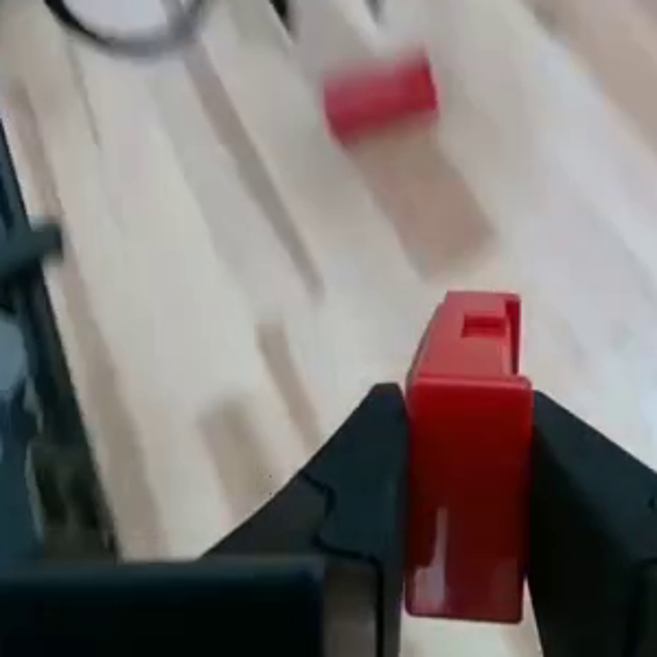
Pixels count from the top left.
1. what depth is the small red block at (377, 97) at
390 millimetres
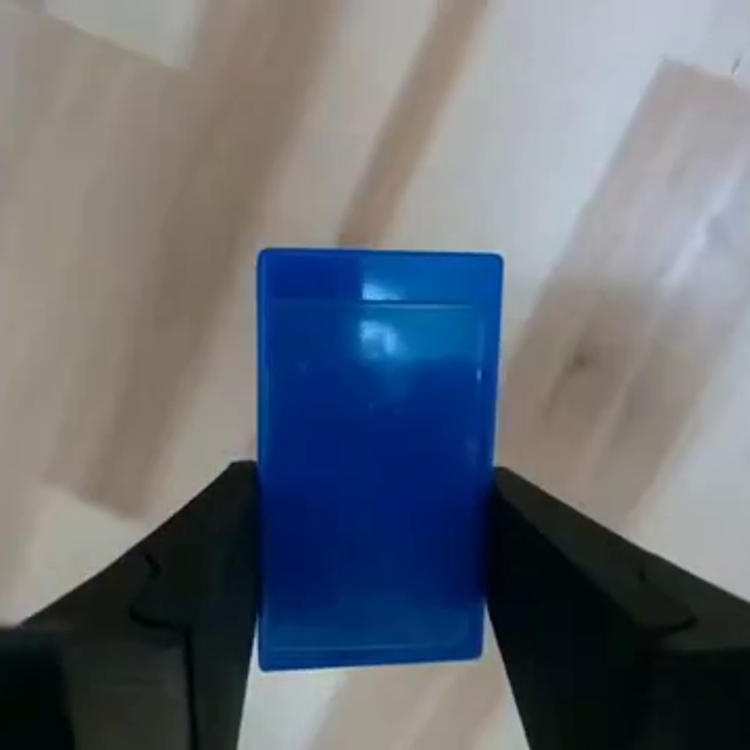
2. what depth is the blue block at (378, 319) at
92 millimetres
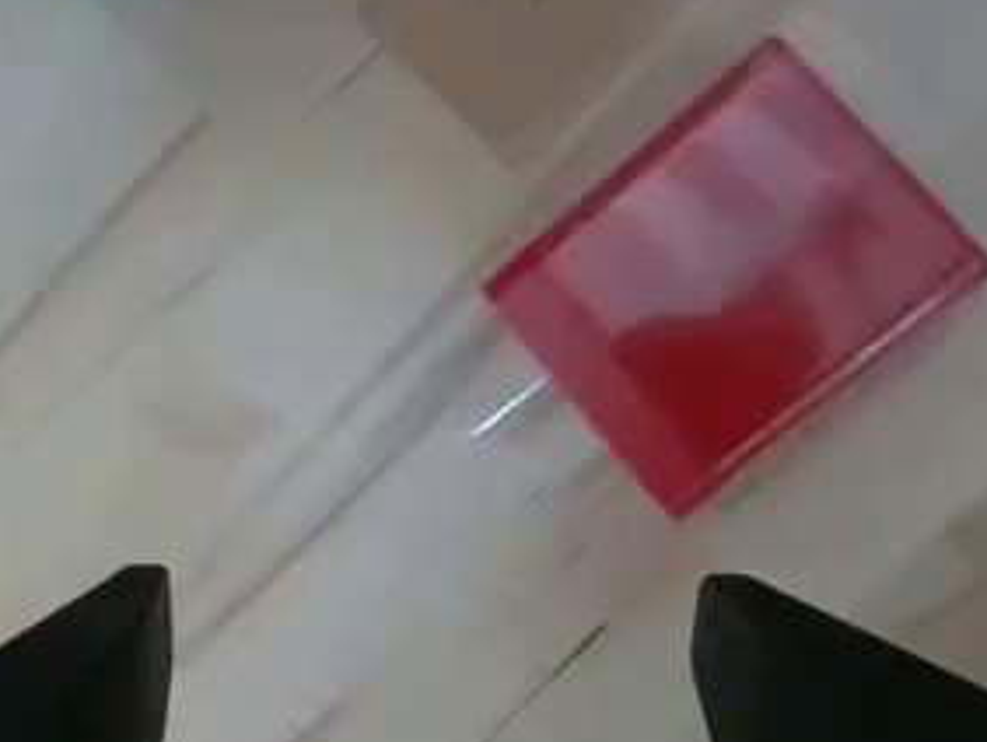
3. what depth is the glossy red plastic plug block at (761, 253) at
165 millimetres
